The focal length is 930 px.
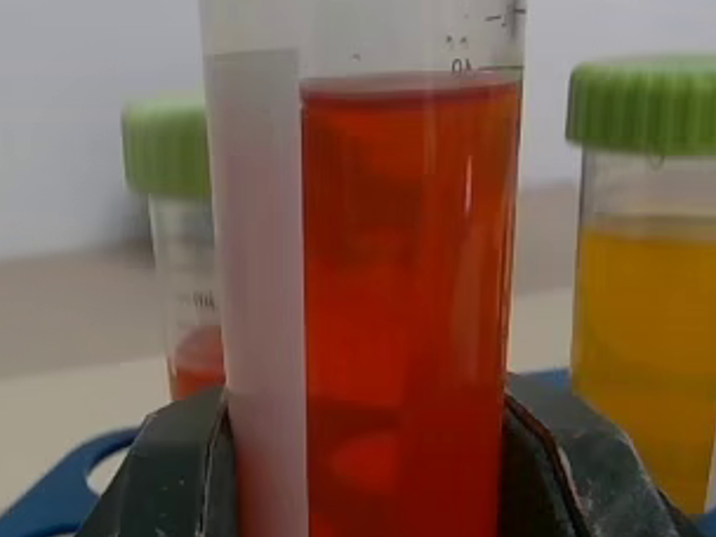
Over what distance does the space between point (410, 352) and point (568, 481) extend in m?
0.016

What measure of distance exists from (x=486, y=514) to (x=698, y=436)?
3.98 inches

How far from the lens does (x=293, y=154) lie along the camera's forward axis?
0.074 metres

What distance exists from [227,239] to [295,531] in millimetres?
26

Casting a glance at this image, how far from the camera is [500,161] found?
0.078m

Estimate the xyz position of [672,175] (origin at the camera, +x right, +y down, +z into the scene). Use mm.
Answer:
(50, -15, 157)

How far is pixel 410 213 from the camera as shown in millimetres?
74

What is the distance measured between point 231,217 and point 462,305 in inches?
0.81

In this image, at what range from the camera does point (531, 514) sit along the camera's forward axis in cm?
7.7

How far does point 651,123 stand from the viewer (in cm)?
15.4

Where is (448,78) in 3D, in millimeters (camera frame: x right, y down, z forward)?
(7, -15, 74)

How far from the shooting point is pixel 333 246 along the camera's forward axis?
0.074m

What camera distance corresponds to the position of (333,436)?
0.253ft

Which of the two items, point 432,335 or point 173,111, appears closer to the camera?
point 432,335

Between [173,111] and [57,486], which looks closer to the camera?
[173,111]

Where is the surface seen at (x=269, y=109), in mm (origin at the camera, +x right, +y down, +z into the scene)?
(-7, -13, 75)

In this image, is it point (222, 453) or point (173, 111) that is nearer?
point (222, 453)

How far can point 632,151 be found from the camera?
15.8 centimetres

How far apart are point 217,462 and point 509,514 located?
26mm

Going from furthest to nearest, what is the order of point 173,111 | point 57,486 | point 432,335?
point 57,486 > point 173,111 > point 432,335

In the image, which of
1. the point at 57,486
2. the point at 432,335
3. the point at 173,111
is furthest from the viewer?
the point at 57,486

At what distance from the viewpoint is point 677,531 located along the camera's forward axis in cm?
7.0
